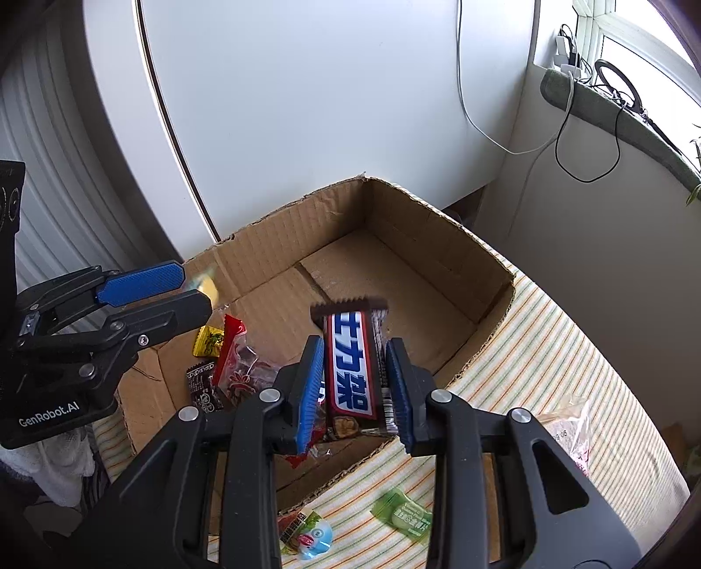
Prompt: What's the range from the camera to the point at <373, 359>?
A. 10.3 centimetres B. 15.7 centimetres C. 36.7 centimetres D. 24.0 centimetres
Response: A. 10.3 centimetres

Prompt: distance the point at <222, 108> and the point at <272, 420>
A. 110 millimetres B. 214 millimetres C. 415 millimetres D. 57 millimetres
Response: B. 214 millimetres

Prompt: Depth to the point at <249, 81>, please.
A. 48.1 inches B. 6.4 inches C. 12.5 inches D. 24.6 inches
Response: B. 6.4 inches

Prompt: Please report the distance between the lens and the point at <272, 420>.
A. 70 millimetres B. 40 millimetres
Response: A. 70 millimetres

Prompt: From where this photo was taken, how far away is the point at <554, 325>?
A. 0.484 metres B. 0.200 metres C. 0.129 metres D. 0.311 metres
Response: B. 0.200 metres

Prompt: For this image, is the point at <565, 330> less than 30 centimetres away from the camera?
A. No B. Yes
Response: B. Yes

